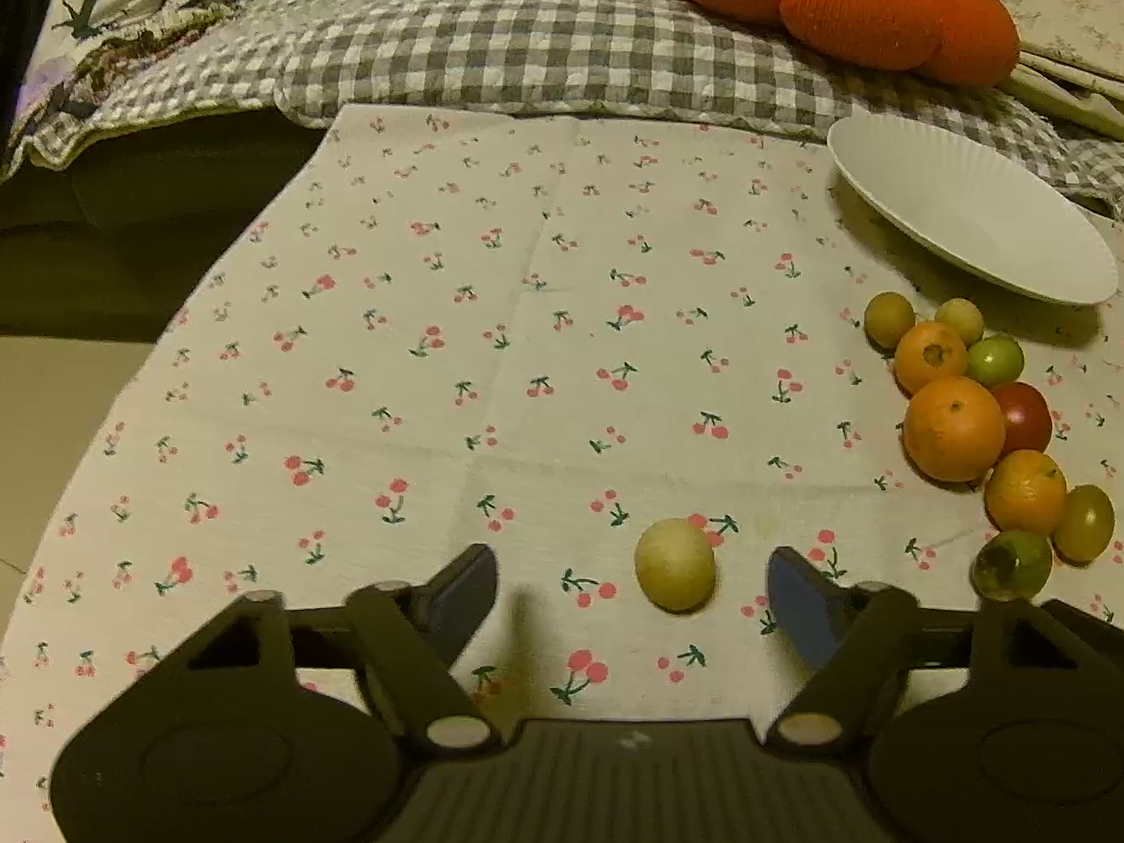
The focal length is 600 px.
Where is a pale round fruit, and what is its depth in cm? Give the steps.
Location: (674, 558)
Edge pixels: (675, 518), (675, 611)
Size in the image = 611 - 518 = 93 px
Physical size ≈ 2.8 cm
Distance = focal length × physical size / size in the image = 600 × 2.8 / 93 = 18.1 cm
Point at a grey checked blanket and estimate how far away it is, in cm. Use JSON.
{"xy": [553, 30], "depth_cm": 37.4}
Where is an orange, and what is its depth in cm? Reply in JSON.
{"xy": [954, 425], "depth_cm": 19.7}
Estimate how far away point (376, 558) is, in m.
0.179
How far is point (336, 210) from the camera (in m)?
0.305
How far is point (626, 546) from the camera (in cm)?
19.1
